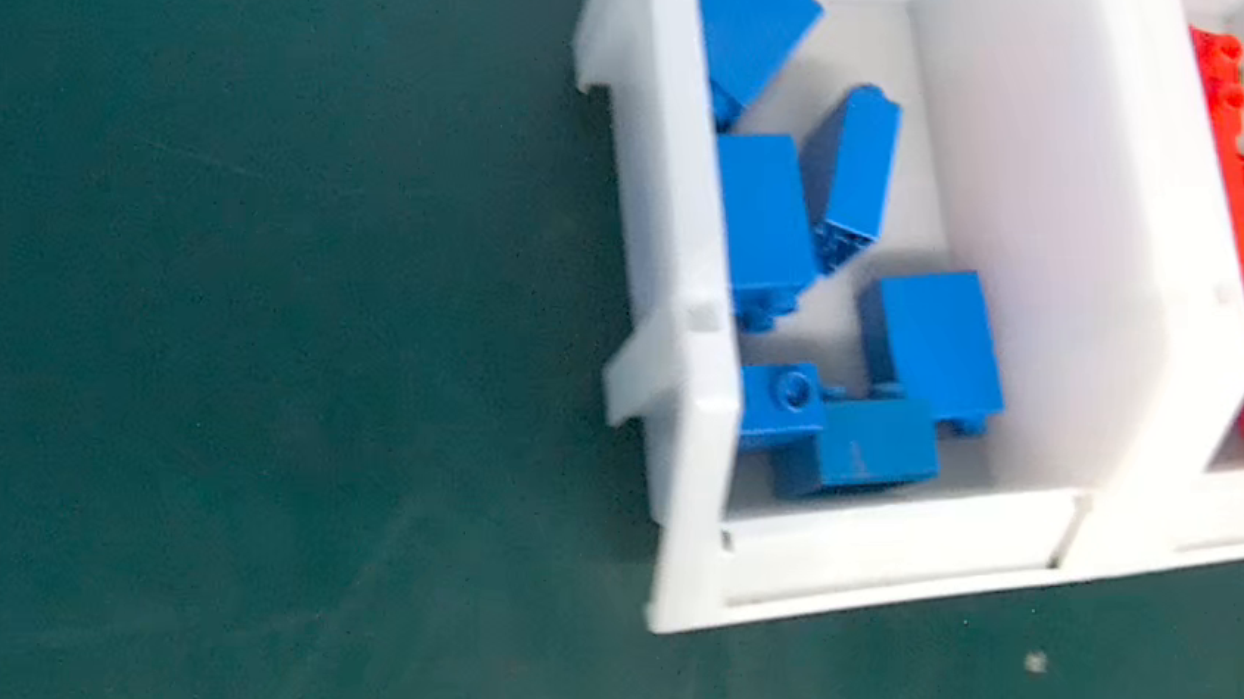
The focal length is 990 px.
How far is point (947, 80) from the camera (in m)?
0.29
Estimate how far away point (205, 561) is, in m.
0.23
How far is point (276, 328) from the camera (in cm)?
24.7
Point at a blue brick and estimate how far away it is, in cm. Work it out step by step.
Location: (920, 315)
Edges: (915, 277), (942, 421)
Span in pixels = sqrt((942 - 915)^2 + (421 - 277)^2) = 147 px
Real span: about 3.8 cm
Depth = focal length * real span / span in pixels = 990 * 3.8 / 147 = 25.6 cm
